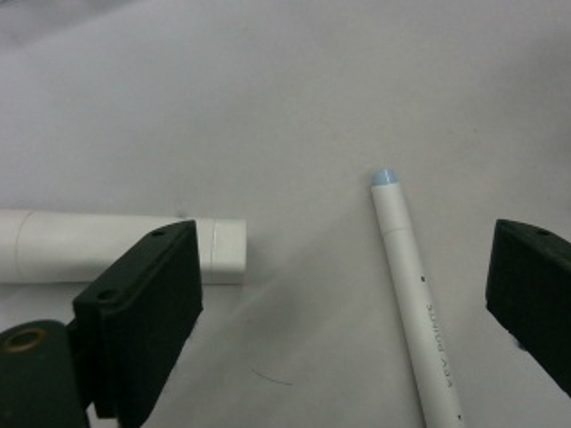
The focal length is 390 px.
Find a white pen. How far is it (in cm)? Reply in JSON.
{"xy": [436, 384], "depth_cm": 13.1}
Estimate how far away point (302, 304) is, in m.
0.147
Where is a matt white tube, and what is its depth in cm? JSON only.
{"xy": [9, 245], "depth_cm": 11.8}
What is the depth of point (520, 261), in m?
0.087
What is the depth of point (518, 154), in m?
0.195
